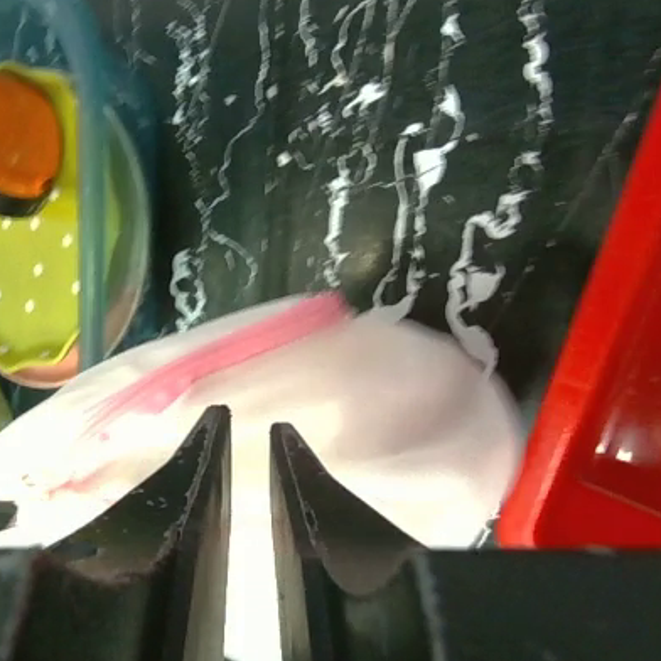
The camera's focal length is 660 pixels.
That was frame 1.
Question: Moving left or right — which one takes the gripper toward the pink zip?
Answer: left

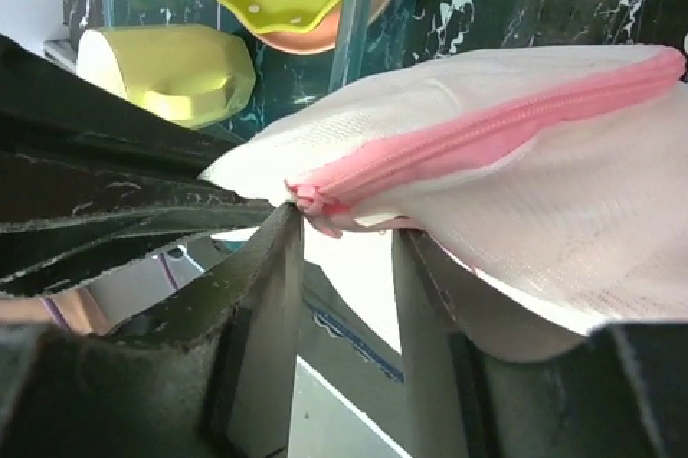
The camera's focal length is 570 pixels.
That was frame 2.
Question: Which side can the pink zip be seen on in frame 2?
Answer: right

